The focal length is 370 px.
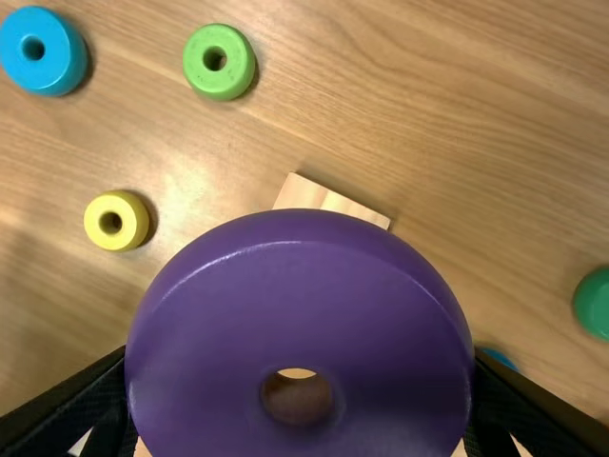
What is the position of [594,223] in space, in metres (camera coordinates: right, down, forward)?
(0.228, -0.005, 0.281)

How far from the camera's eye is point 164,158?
294 mm

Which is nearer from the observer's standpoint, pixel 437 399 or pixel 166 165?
pixel 437 399

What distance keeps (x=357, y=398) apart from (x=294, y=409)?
1.5 centimetres

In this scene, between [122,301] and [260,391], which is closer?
[260,391]

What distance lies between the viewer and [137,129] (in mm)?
293

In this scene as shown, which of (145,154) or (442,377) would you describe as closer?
(442,377)

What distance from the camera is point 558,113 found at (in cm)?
27.2

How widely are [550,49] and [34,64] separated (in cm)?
38.0

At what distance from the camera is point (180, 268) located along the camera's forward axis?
0.067 meters

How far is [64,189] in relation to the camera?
0.302 metres

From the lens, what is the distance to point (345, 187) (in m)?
0.289

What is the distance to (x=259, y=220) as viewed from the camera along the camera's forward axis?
0.071 metres

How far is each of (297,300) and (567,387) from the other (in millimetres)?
342

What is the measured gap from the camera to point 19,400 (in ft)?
1.079

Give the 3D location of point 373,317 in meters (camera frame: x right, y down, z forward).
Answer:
(0.013, 0.016, 0.066)

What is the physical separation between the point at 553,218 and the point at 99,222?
0.351 meters
